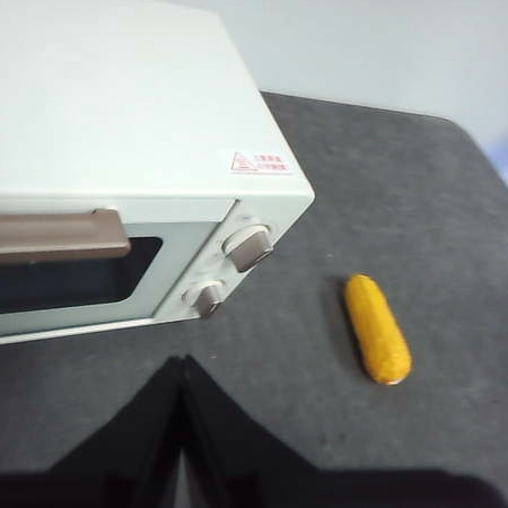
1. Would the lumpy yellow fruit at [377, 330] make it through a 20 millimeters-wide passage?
no
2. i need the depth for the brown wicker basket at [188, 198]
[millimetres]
The camera can't see the brown wicker basket from here.
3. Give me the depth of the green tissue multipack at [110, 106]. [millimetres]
I don't see any green tissue multipack in this image.
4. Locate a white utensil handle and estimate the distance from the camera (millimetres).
I'd need a view that shows the white utensil handle, and this one doesn't.
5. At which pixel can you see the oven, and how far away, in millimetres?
[35, 166], 274 millimeters
